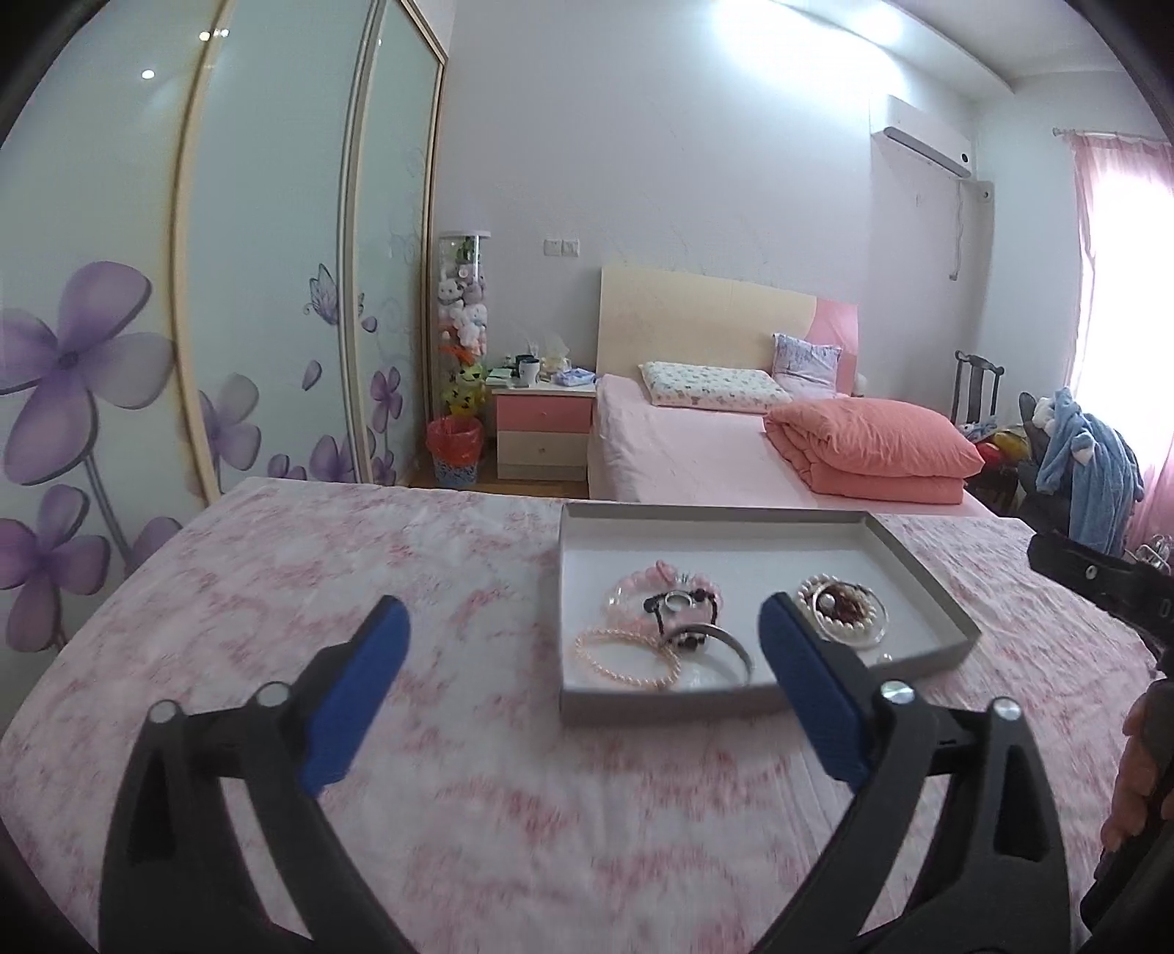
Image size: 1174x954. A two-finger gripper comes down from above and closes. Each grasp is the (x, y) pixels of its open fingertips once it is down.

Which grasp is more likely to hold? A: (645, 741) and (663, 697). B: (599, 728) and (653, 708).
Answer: A

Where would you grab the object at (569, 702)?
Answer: [[528, 631], [598, 661]]

